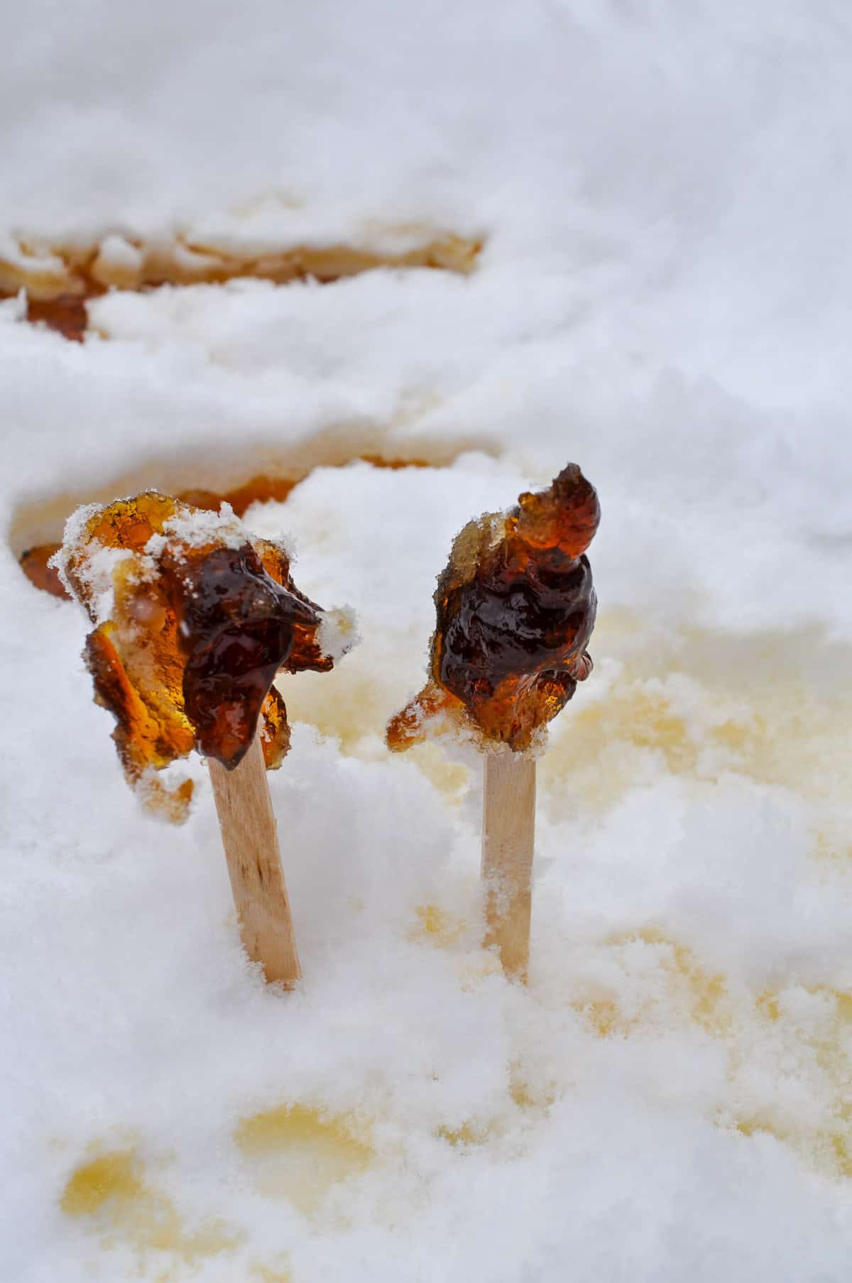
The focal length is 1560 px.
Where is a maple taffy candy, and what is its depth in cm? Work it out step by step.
Position in the image: (190, 634)
Edges: (136, 495), (239, 760)
Size in pixels = √((239 − 136)² + (760 − 495)²) = 284 px
Physical size ≈ 4.6 cm
Distance from the camera = focal length × physical size / size in pixels = 1560 × 4.6 / 284 = 25.3 cm
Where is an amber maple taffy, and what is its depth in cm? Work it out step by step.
Position in the image: (510, 675)
Edges: (505, 971), (529, 494)
Size in pixels = √((529 − 505)² + (971 − 494)²) = 478 px
Physical size ≈ 8.2 cm
Distance from the camera = focal length × physical size / size in pixels = 1560 × 8.2 / 478 = 26.8 cm
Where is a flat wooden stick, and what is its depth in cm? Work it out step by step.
Position in the image: (255, 864)
Edges: (255, 735), (286, 987)
Size in pixels = √((286 − 255)² + (987 − 735)²) = 254 px
Physical size ≈ 4.7 cm
Distance from the camera = focal length × physical size / size in pixels = 1560 × 4.7 / 254 = 28.9 cm
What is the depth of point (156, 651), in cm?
25.5
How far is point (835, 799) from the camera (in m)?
0.373
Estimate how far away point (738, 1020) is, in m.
0.324
